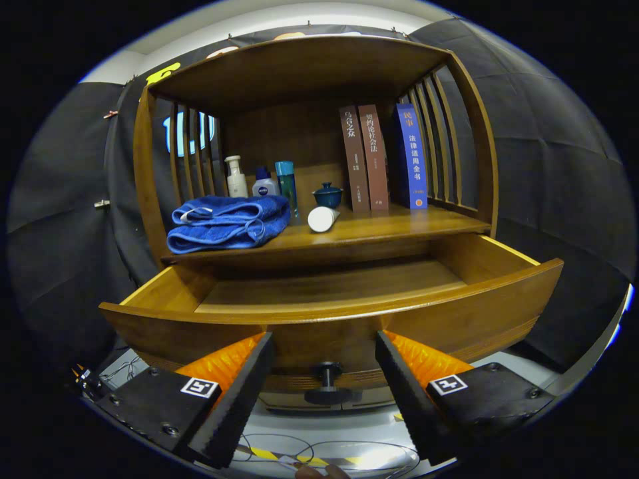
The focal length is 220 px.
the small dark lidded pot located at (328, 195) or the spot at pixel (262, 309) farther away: The small dark lidded pot located at (328, 195)
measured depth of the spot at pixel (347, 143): 0.406 meters
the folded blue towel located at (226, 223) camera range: 0.284 meters
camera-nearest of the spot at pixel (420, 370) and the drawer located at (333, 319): The spot at pixel (420, 370)
